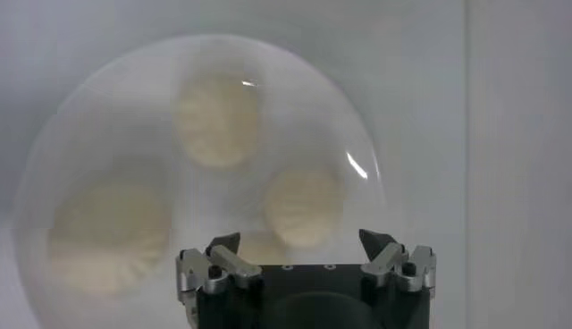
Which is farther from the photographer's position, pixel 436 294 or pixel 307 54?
pixel 436 294

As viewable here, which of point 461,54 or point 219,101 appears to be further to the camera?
point 461,54

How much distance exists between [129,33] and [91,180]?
128 mm

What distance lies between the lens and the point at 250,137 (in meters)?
0.282

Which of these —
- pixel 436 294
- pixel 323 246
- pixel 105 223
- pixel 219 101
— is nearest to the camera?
pixel 105 223

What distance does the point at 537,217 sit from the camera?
0.414 meters

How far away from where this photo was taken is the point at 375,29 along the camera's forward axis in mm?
352

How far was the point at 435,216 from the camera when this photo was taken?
1.246 feet

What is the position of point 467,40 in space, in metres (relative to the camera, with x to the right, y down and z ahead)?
(0.253, -0.182, 0.410)

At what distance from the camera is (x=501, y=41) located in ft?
1.368

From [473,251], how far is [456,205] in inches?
2.63

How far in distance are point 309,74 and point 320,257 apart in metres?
0.184

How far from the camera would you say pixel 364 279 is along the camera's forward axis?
153mm

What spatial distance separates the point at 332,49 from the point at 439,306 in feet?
1.134

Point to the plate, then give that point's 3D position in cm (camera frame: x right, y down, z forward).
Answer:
(63, 162), at (-17.1, -0.6, 22.2)

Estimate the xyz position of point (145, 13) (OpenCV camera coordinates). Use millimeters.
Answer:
(-126, -137, 256)

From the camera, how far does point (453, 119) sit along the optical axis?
1.302 feet

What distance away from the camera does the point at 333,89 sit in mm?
295
